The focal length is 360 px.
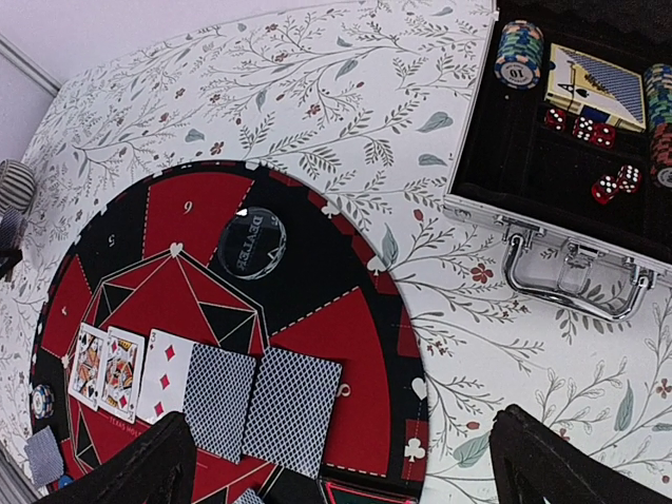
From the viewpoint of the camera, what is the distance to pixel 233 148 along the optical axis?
0.338m

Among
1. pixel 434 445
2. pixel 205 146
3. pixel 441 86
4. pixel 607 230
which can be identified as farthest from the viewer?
pixel 205 146

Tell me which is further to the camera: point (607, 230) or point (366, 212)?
point (366, 212)

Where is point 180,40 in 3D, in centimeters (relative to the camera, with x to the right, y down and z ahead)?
(-24.5, -33.3, 46.5)

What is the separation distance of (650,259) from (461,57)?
0.244 metres

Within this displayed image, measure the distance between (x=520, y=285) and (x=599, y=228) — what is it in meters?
0.065

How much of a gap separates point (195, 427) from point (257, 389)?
7.1 centimetres

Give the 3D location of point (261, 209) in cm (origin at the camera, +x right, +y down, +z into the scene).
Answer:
(-6.1, -3.5, 29.0)

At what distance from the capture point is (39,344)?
34.7cm

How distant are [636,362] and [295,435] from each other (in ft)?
0.802

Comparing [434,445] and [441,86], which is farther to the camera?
[441,86]

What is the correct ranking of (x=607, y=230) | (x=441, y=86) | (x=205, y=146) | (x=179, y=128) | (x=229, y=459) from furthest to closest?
(x=179, y=128)
(x=205, y=146)
(x=441, y=86)
(x=229, y=459)
(x=607, y=230)

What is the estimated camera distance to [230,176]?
32.4cm

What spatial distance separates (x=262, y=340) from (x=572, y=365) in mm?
221

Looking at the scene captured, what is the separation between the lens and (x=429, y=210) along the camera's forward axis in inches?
10.15

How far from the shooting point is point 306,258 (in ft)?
0.892

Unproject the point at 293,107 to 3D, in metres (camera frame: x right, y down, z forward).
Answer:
(-0.042, -0.142, 0.333)

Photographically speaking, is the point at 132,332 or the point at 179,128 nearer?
the point at 132,332

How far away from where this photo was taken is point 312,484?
0.215 metres

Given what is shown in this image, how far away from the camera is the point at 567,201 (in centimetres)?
22.0

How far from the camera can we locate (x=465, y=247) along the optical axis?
0.793 feet

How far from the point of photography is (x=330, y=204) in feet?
0.923

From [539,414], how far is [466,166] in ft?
0.571
